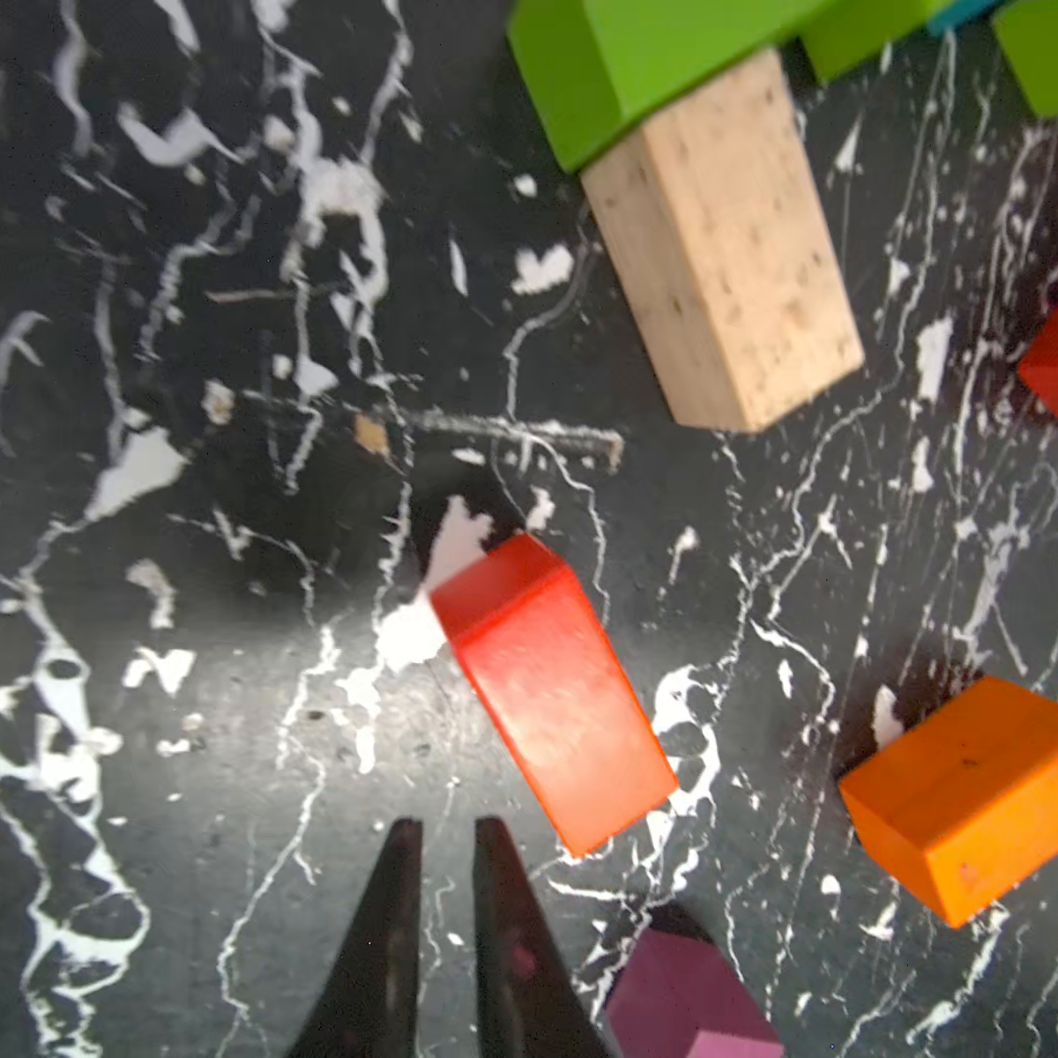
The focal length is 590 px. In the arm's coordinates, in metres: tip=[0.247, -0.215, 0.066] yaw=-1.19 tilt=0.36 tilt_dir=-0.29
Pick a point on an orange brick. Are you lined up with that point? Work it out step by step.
Orange brick: pixel (990, 787)
Spot straight below the gripper: (404, 694)
Offset right in the image ≈ 0.151 m
Offset up in the image ≈ -0.028 m
Image right, in the arm's axes = (cos(yaw), sin(yaw)) = (cos(-1.19), sin(-1.19)) = (0.372, -0.928)
Image up, in the arm's axes = (-sin(yaw), cos(yaw)) = (0.928, 0.372)
Move = offset right × image right + offset up × image up = 0.151 × (0.372, -0.928) + (-0.028) × (0.928, 0.372) = (0.030, -0.151) m
New position = tip + move = (0.247, -0.215) + (0.030, -0.151) = (0.277, -0.366) m
Distance to move = √(0.030² + (-0.151)²) = 0.154 m
Lined up (within 0.02 m)? 0.154 ≥ 0.02, so no
